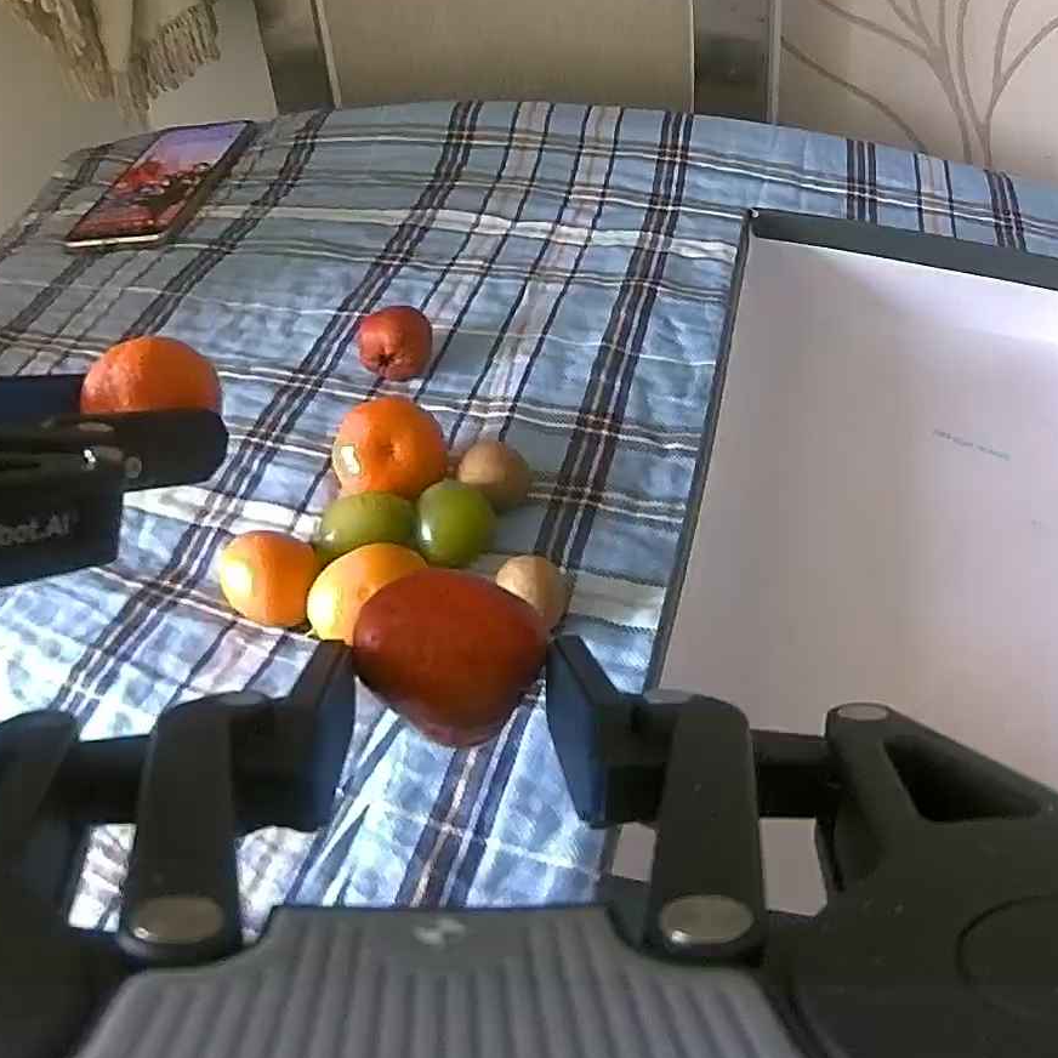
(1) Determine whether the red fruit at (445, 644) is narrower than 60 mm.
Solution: Yep.
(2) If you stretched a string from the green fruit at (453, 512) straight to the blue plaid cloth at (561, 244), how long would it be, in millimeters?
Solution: Around 207 mm.
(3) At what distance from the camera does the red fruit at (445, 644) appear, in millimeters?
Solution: Around 136 mm.
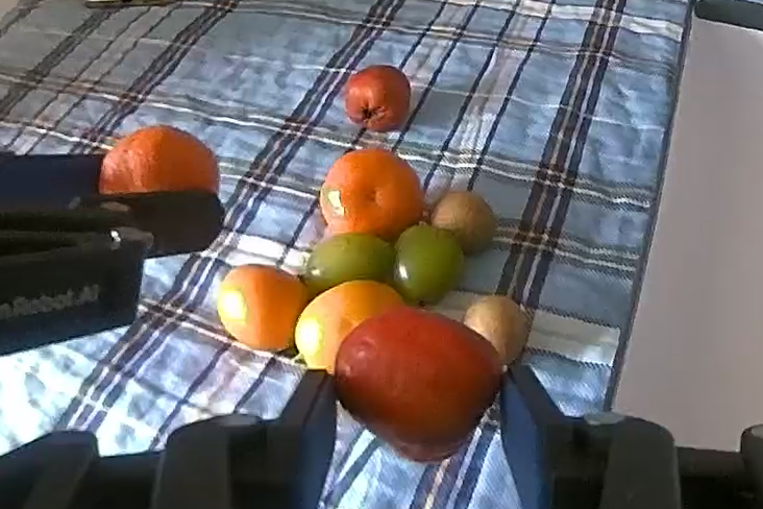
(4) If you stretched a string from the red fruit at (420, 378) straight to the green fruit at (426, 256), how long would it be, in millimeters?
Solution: Around 141 mm.
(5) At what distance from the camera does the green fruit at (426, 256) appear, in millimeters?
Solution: Around 276 mm.
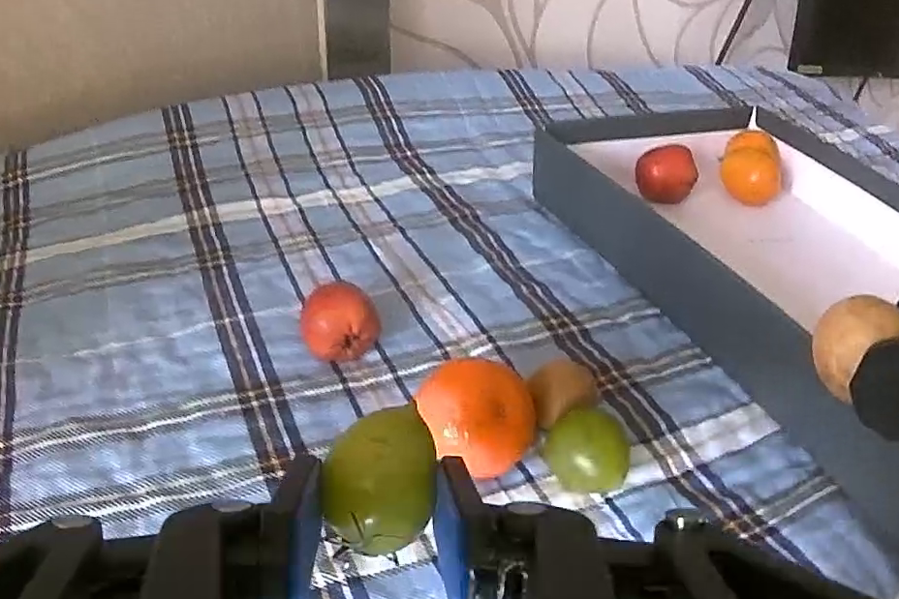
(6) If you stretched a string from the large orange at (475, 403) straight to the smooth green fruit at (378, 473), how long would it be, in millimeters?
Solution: Around 78 mm.
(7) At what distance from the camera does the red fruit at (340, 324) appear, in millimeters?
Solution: Around 269 mm.
